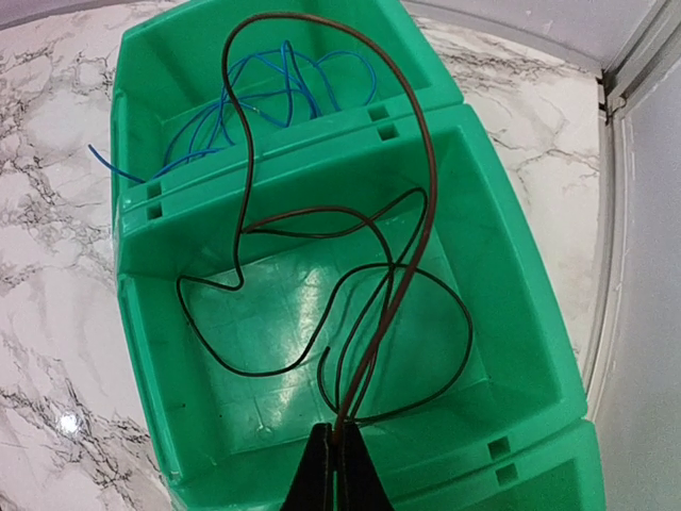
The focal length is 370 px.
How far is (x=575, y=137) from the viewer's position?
201 mm

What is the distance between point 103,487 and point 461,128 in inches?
11.14

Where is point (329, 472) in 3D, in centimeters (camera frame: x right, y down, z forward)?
(-0.1, 4.8, 7.1)

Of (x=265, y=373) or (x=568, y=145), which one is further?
(x=568, y=145)

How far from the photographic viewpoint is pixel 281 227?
0.529ft

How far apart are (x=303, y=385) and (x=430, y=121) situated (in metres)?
0.14

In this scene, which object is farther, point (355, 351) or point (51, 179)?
point (51, 179)

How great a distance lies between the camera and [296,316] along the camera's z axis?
0.19m

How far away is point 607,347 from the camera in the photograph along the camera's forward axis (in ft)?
0.70

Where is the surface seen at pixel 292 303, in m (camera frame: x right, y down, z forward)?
(-0.021, 0.026, 0.189)

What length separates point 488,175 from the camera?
0.12 m

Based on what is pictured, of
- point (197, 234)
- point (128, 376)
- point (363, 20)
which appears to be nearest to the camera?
point (197, 234)

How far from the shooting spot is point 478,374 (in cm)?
16.9

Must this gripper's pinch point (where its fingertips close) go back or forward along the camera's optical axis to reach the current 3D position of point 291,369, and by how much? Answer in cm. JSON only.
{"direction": "forward", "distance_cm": 7.4}

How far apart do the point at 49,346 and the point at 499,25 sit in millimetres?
432

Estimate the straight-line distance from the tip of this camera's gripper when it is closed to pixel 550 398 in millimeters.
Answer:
73

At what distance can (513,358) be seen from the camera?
0.427 ft

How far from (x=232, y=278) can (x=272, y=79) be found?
0.430 feet

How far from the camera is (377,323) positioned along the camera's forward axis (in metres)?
0.18

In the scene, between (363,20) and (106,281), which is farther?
(106,281)

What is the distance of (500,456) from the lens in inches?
3.75

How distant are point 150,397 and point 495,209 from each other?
16.2 centimetres

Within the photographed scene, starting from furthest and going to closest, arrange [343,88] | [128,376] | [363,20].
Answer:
[343,88] → [128,376] → [363,20]

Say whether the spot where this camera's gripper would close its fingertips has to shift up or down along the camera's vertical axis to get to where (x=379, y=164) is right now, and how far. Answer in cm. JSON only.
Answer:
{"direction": "up", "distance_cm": 8.4}

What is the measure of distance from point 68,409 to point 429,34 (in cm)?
36.7

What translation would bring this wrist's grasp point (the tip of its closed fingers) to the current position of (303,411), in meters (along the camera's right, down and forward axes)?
(-0.015, 0.029, 0.081)

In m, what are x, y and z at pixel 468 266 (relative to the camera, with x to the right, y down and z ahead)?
(0.062, 0.006, 0.158)
